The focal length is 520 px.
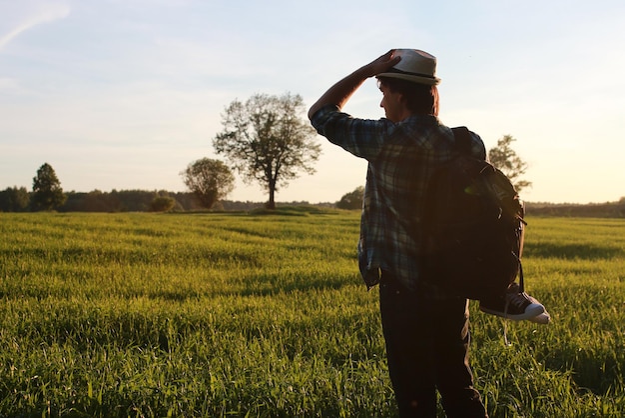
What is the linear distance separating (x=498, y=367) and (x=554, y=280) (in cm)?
586

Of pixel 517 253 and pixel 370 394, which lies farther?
pixel 370 394

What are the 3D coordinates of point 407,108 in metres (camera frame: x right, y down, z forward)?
(0.48, -0.50, 2.62)

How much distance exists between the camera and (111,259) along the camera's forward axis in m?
11.2

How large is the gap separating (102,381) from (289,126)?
52422mm

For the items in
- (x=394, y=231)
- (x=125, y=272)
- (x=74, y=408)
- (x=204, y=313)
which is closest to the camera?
(x=394, y=231)

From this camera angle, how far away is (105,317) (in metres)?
6.11

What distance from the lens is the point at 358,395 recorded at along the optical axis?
12.5ft

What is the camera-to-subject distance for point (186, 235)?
16.4 meters

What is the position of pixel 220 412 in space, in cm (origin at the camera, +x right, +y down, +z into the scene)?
(-63, 138, 354)

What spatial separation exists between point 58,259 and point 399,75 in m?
10.00

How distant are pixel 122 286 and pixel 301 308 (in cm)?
326

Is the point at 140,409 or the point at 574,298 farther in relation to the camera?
the point at 574,298

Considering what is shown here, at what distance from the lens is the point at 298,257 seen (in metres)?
12.9

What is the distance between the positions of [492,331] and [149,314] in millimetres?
3986

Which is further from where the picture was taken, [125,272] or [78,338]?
[125,272]

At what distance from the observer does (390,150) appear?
257 cm

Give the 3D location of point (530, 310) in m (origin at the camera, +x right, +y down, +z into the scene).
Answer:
(1.14, 0.53, 2.72)

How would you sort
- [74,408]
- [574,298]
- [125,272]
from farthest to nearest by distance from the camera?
[125,272] > [574,298] > [74,408]

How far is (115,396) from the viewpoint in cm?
370

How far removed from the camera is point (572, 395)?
4.20 metres

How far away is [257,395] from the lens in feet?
12.5

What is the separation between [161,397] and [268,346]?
55.8 inches
